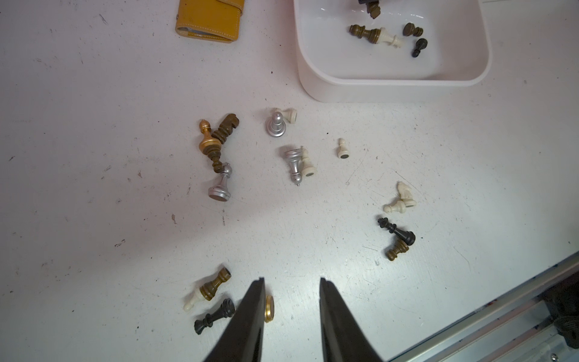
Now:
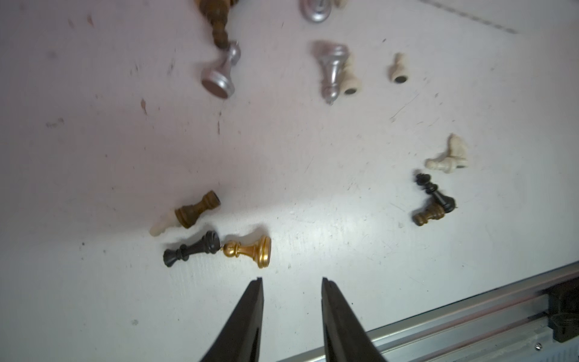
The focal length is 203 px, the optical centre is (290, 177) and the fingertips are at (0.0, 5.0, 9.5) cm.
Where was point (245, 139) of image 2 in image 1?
[242, 224]
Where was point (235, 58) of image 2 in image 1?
[228, 174]
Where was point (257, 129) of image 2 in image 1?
[250, 215]
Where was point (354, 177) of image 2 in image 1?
[328, 232]
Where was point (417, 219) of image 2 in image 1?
[388, 255]
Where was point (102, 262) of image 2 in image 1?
[150, 340]
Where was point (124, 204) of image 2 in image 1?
[165, 290]
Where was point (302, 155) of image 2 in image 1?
[285, 225]
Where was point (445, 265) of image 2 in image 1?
[428, 290]
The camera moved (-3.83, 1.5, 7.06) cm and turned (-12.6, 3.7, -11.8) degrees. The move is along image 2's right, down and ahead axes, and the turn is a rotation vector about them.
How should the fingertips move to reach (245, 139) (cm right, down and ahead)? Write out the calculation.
In image 1: (242, 224)
Lens distortion: small, but non-square pixels can throw off triangulation
Estimated depth ≈ 17.2 cm
Right of the camera ≈ -3.8 cm
Down from the camera ≈ -3.0 cm
Offset = (right, down, depth) - fingertips = (-3.8, -3.0, 17.2) - (0.0, 5.0, 9.5) = (-3.8, -8.0, 7.7) cm
Between the fingers? no
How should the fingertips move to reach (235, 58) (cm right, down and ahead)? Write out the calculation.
In image 1: (228, 174)
Lens distortion: small, but non-square pixels can throw off triangulation
Estimated depth ≈ 15.9 cm
Right of the camera ≈ -4.4 cm
Down from the camera ≈ -8.8 cm
Offset = (right, down, depth) - fingertips = (-4.4, -8.8, 15.9) - (0.0, 5.0, 9.5) = (-4.4, -13.8, 6.4) cm
Between the fingers? no
